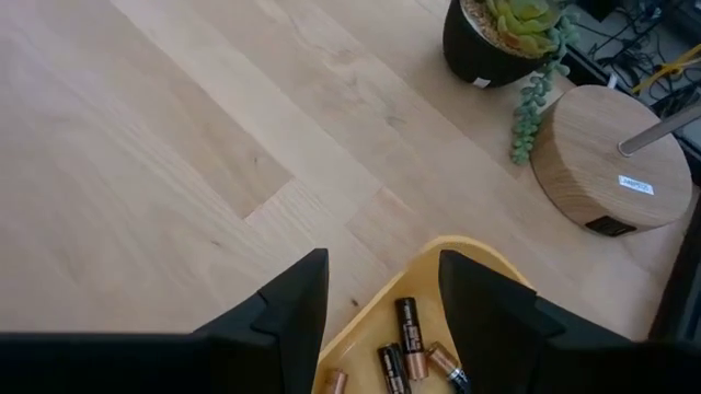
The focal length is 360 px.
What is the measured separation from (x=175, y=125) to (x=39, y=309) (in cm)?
13.6

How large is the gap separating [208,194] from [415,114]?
0.596 feet

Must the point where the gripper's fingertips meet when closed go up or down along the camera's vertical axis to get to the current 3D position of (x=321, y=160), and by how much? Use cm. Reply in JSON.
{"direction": "up", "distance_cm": 4.8}

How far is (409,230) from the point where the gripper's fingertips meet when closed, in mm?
158

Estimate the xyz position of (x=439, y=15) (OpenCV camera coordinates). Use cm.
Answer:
(9.1, -19.0, 36.5)

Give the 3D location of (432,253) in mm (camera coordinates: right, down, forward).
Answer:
(42, 29, 187)

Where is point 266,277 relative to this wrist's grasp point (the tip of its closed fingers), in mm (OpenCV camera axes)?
(-66, 32, 119)

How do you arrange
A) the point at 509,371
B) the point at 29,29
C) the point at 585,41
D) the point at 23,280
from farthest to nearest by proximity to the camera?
the point at 585,41, the point at 29,29, the point at 23,280, the point at 509,371

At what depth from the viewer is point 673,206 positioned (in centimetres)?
29.3

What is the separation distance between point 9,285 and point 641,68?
2.604 metres

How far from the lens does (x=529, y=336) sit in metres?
0.061

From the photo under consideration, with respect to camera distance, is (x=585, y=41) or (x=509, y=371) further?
(x=585, y=41)

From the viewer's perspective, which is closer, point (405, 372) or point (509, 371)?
point (509, 371)

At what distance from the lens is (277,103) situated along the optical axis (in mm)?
280

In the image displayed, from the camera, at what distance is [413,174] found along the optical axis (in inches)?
11.18

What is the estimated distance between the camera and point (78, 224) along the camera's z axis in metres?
0.214

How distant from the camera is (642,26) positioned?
2.043m

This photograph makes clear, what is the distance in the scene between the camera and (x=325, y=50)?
31.2 cm

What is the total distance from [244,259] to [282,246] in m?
0.025

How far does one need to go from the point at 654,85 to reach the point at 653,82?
20mm

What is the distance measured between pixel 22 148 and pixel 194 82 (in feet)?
0.379

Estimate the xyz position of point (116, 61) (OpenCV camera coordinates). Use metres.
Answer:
(-0.176, -0.102, 0.261)

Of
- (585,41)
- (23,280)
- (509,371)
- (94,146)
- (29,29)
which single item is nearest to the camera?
(509,371)

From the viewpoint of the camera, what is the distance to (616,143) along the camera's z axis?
0.304 metres

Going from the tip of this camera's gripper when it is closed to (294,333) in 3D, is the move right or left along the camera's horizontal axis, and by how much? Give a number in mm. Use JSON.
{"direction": "left", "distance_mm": 21}

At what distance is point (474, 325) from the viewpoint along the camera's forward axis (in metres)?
0.082

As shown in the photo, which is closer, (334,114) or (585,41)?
(334,114)
